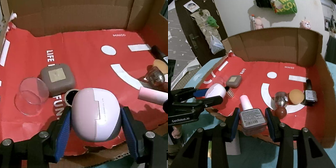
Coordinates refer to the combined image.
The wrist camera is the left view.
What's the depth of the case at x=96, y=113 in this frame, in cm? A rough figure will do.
10
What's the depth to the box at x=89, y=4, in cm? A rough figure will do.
25
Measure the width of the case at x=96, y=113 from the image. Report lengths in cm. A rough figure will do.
4
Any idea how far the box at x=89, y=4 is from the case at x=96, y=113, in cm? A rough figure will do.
24
